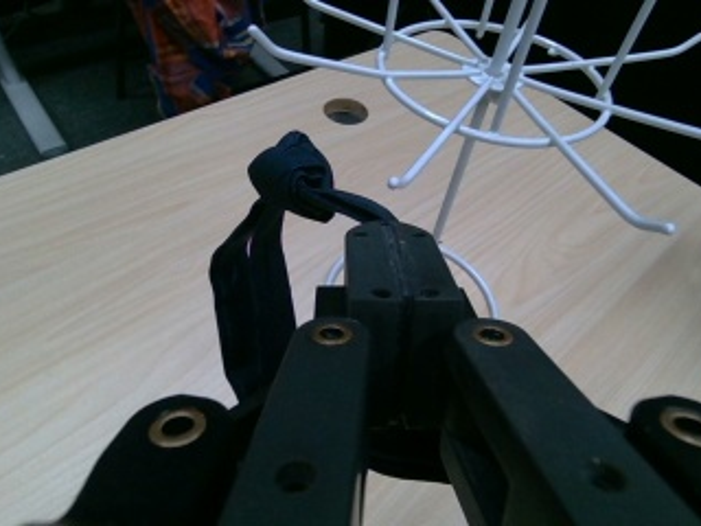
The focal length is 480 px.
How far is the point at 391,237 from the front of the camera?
122 mm

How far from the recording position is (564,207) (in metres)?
0.470

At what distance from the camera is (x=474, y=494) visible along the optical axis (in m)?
0.072

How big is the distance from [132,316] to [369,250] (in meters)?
0.283

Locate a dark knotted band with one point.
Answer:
(266, 257)

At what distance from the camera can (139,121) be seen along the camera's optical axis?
1.453m

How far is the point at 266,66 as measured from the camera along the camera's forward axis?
168.1 centimetres

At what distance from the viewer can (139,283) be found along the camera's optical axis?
0.358 m

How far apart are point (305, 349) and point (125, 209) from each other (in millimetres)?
380

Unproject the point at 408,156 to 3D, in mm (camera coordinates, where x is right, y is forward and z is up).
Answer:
(60, 491, 110)

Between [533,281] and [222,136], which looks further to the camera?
[222,136]

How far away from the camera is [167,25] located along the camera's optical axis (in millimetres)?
960

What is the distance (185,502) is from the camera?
50mm

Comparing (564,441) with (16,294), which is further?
(16,294)

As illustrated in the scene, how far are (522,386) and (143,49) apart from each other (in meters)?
1.904

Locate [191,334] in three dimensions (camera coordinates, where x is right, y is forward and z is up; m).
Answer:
(-0.113, 0.338, -0.051)

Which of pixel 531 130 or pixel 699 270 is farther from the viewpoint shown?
pixel 531 130

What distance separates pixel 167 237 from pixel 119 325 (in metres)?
0.085
